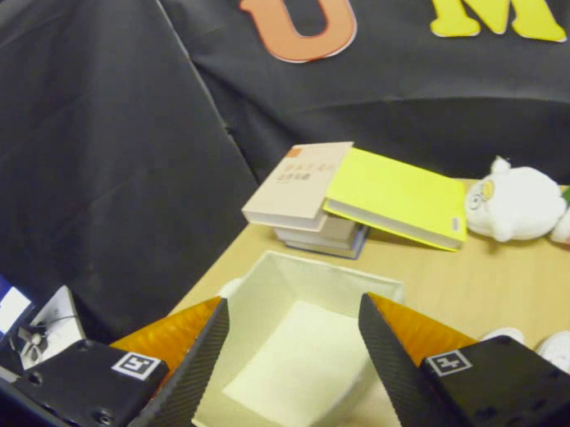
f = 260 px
* **which nearer the surface at (180, 15) or the surface at (416, 268):** the surface at (416, 268)
* **distance camera to the surface at (500, 94):** 36.7 cm
* **the surface at (209, 230)–the surface at (180, 15) distance:** 89.8 cm
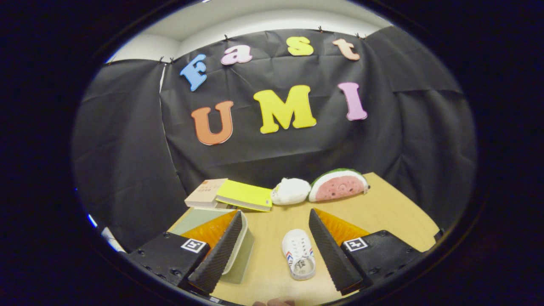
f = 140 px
* **which nearer the surface at (276, 234) or the surface at (206, 206):** the surface at (276, 234)
* **distance camera to the surface at (199, 133):** 80.1 cm
* **the surface at (206, 206)–the surface at (385, 127) distance:** 121.9 cm
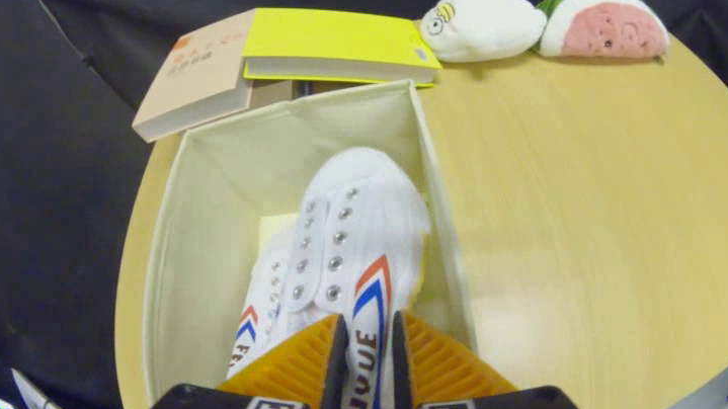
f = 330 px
* **which nearer the surface at (404, 55) or the surface at (470, 188):** the surface at (470, 188)
* **distance camera to the surface at (535, 248):** 28.9 cm
* **the surface at (310, 164)–the surface at (475, 394) distance:** 24.1 cm
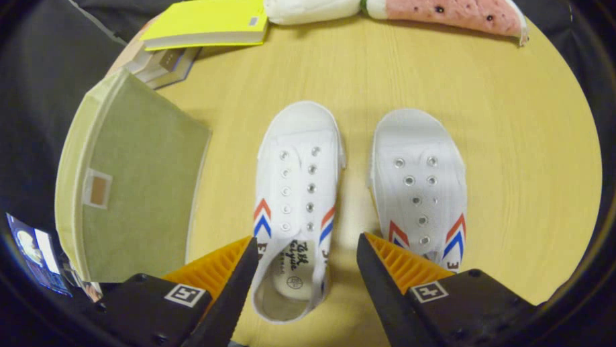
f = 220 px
* **which nearer the surface at (434, 31) or the surface at (336, 269):** the surface at (336, 269)
* **distance camera to the surface at (292, 226):** 17.6 cm
* **the surface at (434, 31)–the surface at (292, 226) distance:** 39.7 cm
